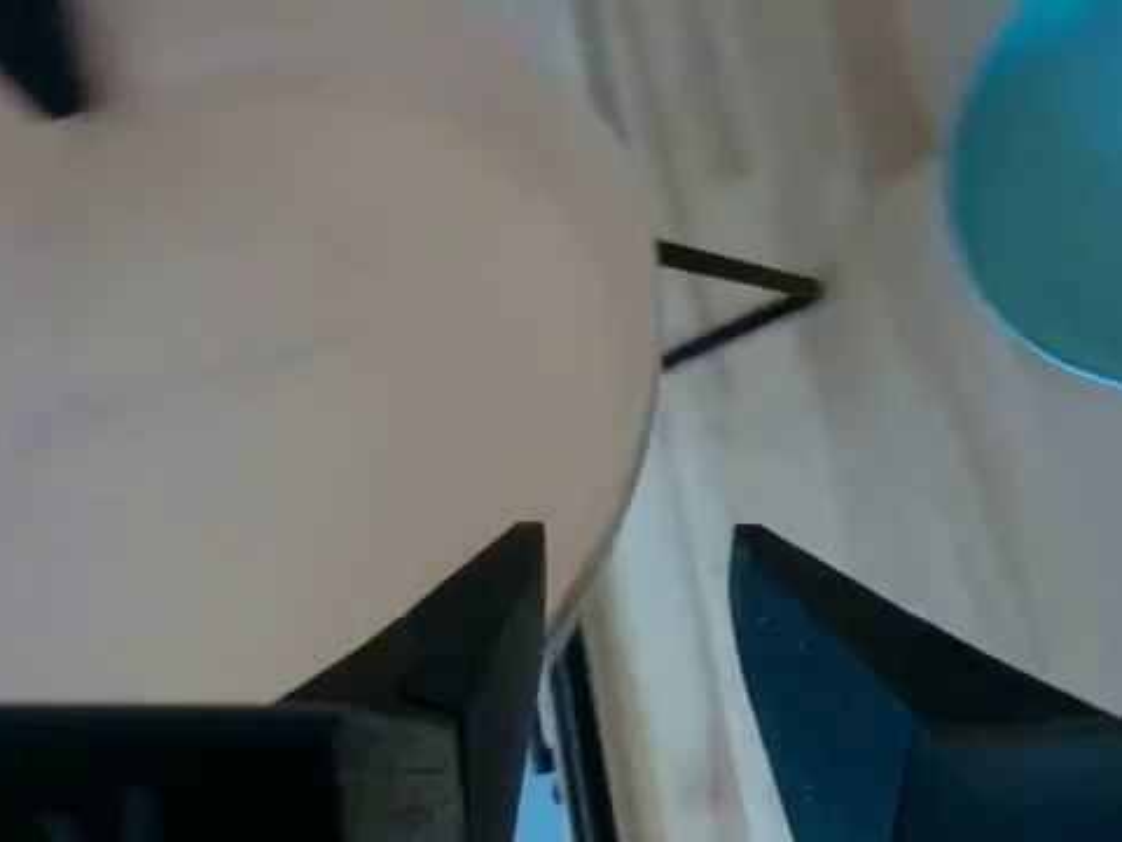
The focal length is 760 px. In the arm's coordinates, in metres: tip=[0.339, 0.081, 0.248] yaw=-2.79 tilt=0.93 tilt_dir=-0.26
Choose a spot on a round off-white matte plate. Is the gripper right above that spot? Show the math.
Round off-white matte plate: at (244, 335)
Where the gripper would land: (1115, 536)
Gap right in the image ~ -0.074 m
Gap up in the image ~ 0.042 m
Image right, in the arm's axes = (cos(yaw), sin(yaw)) = (cos(-2.79), sin(-2.79)) = (-0.939, -0.344)
Image up, in the arm's axes = (-sin(yaw), cos(yaw)) = (0.344, -0.939)
Move = gap right * image right + gap up * image up = -0.074 * (-0.939, -0.344) + 0.042 * (0.344, -0.939) = (0.084, -0.014) m
Goal = tip + move = (0.339, 0.081) + (0.084, -0.014) = (0.423, 0.067) m
Distance to move = sqrt(0.084**2 + (-0.014)**2) = 0.085 m
Lined up (within 0.02 m)? 0.085 >= 0.02, so no
